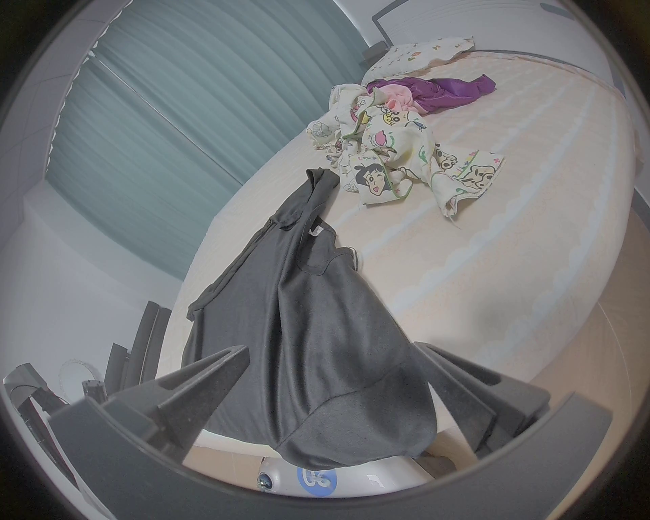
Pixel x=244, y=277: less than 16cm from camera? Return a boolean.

false

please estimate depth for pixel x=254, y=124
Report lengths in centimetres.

I'd estimate 117.2cm.

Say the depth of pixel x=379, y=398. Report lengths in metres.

Depth: 0.107m.

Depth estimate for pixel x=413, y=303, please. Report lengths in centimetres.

Roughly 13.7cm.

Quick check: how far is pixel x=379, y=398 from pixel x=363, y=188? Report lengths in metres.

0.222m

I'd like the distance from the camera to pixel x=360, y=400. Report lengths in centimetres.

Close to 11.2cm.

